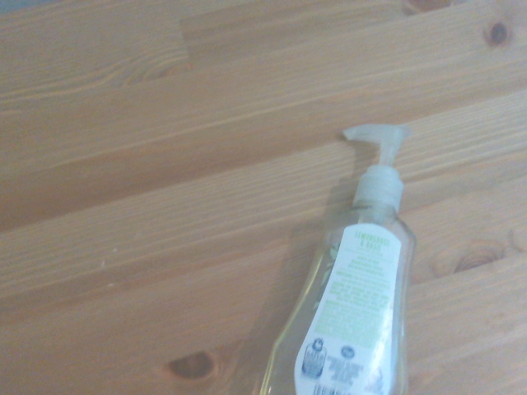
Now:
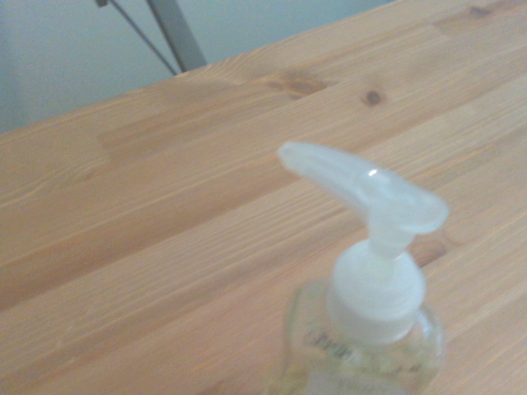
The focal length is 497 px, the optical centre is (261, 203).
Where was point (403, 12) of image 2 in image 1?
out of view
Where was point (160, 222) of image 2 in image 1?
[223, 149]
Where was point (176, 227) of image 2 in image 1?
[238, 159]
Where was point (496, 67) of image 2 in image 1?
out of view
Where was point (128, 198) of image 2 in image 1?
[197, 112]
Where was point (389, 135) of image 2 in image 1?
[499, 92]
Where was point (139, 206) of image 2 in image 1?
[206, 124]
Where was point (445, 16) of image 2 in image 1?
out of view
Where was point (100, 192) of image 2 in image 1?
[170, 97]
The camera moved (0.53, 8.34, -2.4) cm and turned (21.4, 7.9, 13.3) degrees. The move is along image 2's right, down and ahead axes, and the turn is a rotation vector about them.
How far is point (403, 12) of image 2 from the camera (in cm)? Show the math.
Match in image 1: out of view, so can't triangulate
Depth ≈ 52.9 cm
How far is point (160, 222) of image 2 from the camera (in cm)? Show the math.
Match in image 1: (223, 149)
Lens distortion: small
Without the rotation = (223, 149) rotated by (-21.4, -7.9, -13.3) degrees = (161, 357)
Parallax in y = 357 − 222 = 135 px
Pixels from centre = 357 − 203 = 154 px
Depth = (focal length × move down − pixels from centre × move ahead) ÷ parallax = (497 × 8.34 − 154 × (-2.4)) ÷ 135 = (4144.98 − (-369.6)) ÷ 135 = 4514.58 ÷ 135 = 33.4 cm
